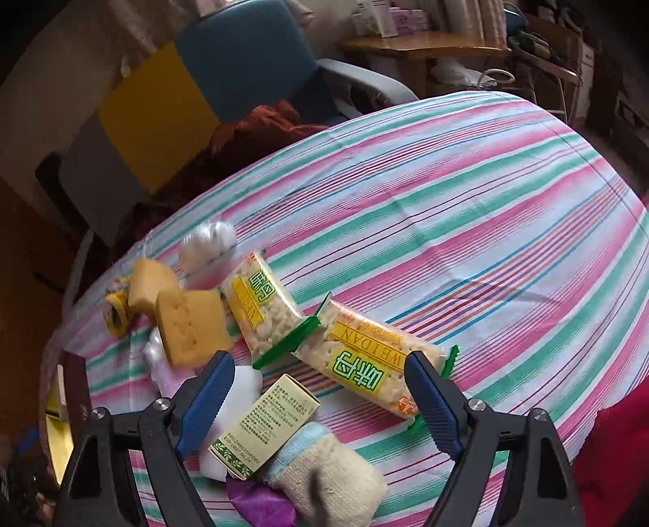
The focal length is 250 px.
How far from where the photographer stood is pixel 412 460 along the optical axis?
12.6 centimetres

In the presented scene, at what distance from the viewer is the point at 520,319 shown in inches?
5.53

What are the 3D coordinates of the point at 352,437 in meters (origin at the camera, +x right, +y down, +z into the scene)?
(0.023, 0.106, 0.147)

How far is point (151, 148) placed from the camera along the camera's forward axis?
635 mm

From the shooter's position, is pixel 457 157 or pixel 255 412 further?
pixel 457 157

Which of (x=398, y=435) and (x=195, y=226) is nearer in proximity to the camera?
(x=398, y=435)

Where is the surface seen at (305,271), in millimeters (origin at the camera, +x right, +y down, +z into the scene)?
(-12, -10, 223)

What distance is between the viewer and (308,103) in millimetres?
677

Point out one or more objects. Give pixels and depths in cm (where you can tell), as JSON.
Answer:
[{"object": "cream box", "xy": [266, 424], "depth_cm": 13.2}, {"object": "clear cracker packet", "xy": [365, 360]}]

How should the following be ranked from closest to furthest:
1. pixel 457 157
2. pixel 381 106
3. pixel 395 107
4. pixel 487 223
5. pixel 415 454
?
pixel 415 454, pixel 487 223, pixel 457 157, pixel 395 107, pixel 381 106

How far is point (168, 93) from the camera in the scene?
0.518 meters

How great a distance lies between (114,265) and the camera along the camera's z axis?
1.260 ft

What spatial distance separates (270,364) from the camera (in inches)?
7.55

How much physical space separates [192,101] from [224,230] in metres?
0.688

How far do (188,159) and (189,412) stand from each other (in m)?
0.911

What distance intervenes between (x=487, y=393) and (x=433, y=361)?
52 mm

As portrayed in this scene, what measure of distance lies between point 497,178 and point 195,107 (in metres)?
0.844

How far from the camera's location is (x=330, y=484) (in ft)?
0.334
